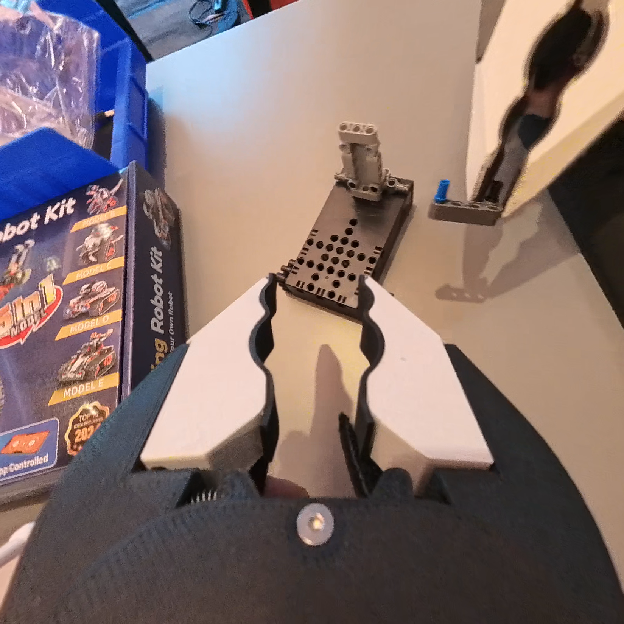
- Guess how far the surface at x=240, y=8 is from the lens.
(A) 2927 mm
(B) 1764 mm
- B
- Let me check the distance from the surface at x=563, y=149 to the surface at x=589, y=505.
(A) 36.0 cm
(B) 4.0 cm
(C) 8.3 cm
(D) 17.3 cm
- D
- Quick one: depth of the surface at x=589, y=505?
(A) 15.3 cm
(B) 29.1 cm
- A
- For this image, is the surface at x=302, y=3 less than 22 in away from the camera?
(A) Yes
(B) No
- A
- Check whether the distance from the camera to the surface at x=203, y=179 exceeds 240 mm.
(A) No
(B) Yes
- B
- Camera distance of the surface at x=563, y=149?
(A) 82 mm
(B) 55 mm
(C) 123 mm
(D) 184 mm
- C
